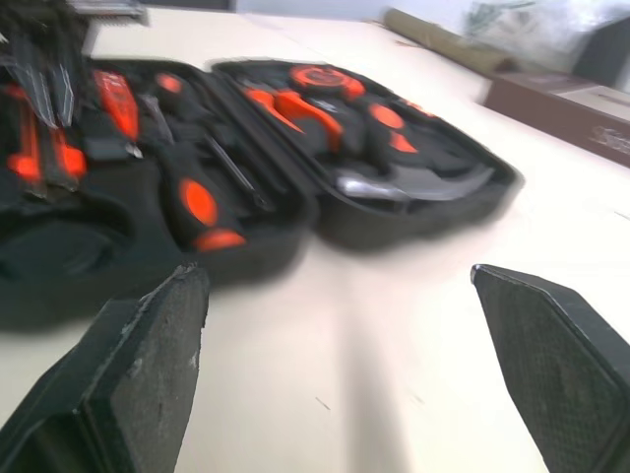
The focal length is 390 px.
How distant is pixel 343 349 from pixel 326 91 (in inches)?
9.51

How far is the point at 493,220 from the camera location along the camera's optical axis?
254 mm

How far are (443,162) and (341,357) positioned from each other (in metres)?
0.159

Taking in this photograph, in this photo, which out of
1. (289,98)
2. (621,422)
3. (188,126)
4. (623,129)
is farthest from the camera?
(623,129)

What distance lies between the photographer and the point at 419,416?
0.135m

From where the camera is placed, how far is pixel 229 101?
0.277m

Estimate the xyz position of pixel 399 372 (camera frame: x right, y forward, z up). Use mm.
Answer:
(33, 149, -54)

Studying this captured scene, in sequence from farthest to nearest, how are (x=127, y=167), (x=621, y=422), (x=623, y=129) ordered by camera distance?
(x=623, y=129) → (x=127, y=167) → (x=621, y=422)

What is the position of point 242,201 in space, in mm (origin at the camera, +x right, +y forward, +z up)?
(-36, 196, 17)

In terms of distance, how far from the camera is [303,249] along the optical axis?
19.8 centimetres

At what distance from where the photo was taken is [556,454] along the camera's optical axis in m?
0.067

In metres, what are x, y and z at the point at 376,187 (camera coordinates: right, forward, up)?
(0.034, 0.211, 0.026)

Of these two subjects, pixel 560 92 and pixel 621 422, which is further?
pixel 560 92

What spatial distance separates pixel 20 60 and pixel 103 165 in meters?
0.062

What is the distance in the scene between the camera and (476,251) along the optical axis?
22.2 centimetres

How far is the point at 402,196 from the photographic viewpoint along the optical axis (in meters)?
0.210

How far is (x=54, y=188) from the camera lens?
0.172 m

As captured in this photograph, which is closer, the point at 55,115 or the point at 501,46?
the point at 55,115

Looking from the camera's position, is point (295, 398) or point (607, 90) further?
point (607, 90)

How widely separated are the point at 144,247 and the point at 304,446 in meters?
0.093

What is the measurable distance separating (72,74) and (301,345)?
0.187 metres

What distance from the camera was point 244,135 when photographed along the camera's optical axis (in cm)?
23.9

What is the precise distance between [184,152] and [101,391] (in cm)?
17.5
